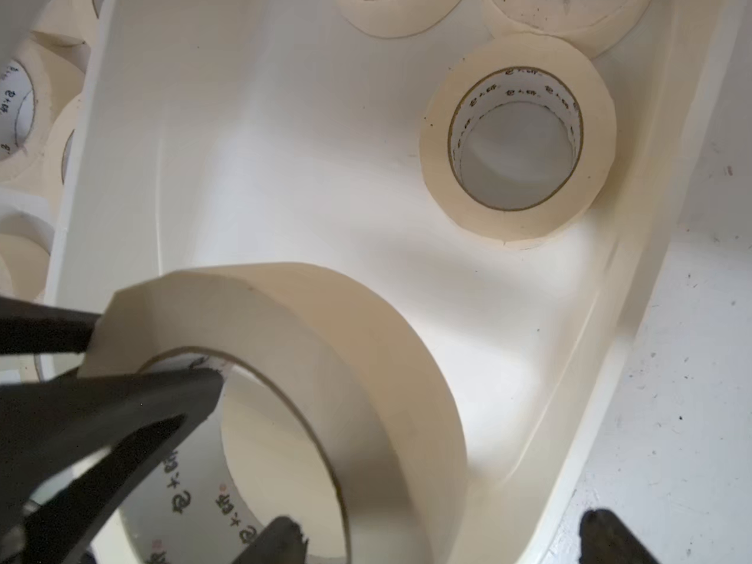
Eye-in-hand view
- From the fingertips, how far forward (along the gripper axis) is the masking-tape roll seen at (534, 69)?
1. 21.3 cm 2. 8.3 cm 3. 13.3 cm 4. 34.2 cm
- 1. 21.3 cm
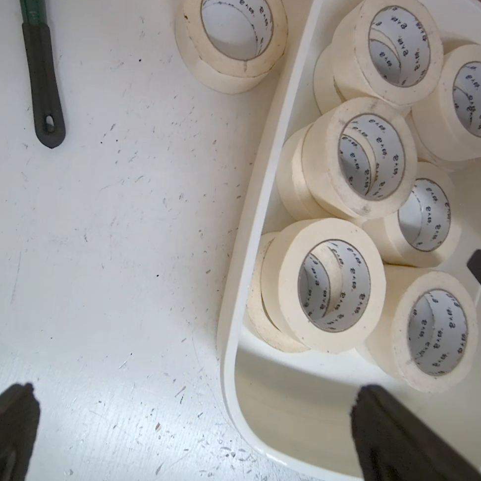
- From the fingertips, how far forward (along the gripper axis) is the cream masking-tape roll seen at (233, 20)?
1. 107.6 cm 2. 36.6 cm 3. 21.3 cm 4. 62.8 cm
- 2. 36.6 cm
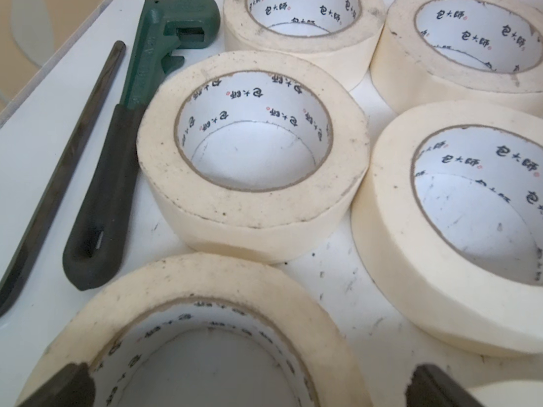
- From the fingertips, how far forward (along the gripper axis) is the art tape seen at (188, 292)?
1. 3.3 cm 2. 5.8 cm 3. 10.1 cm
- 1. 3.3 cm
